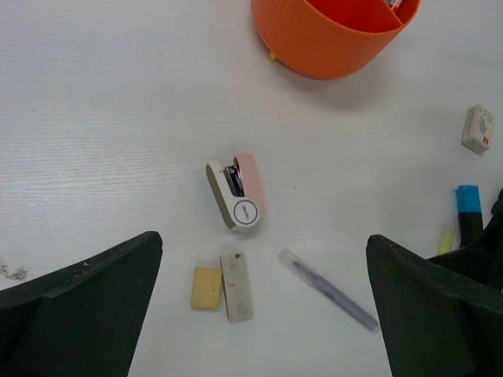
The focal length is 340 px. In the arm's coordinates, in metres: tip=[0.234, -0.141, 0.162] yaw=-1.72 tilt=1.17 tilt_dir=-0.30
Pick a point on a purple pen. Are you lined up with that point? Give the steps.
Purple pen: pixel (328, 290)
Spot straight below the gripper: (207, 264)
Gap right in the picture ≈ 0.110 m
Gap up in the picture ≈ -0.021 m
Picture right, in the arm's axes = (cos(yaw), sin(yaw)) = (cos(-1.72), sin(-1.72)) = (-0.149, -0.989)
Picture up, in the arm's axes = (-sin(yaw), cos(yaw)) = (0.989, -0.149)
Move = gap right · picture right + gap up · picture up = 0.110 · (-0.149, -0.989) + (-0.021) · (0.989, -0.149) = (-0.037, -0.106) m
Target = tip + move = (0.234, -0.141) + (-0.037, -0.106) = (0.197, -0.247) m
Length of the move = √((-0.037)² + (-0.106)²) = 0.112 m
Lined up (within 0.02 m)? 0.112 ≥ 0.02, so no
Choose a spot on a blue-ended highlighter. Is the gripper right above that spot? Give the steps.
Blue-ended highlighter: pixel (466, 208)
Spot straight below the gripper: (207, 264)
Gap right in the picture ≈ 0.284 m
Gap up in the picture ≈ 0.068 m
Picture right, in the arm's axes = (cos(yaw), sin(yaw)) = (cos(-1.72), sin(-1.72)) = (-0.149, -0.989)
Picture up, in the arm's axes = (-sin(yaw), cos(yaw)) = (0.989, -0.149)
Move = gap right · picture right + gap up · picture up = 0.284 · (-0.149, -0.989) + 0.068 · (0.989, -0.149) = (0.025, -0.291) m
Target = tip + move = (0.234, -0.141) + (0.025, -0.291) = (0.259, -0.432) m
Length of the move = √(0.025² + (-0.291)²) = 0.292 m
Lined up (within 0.02 m)? 0.292 ≥ 0.02, so no
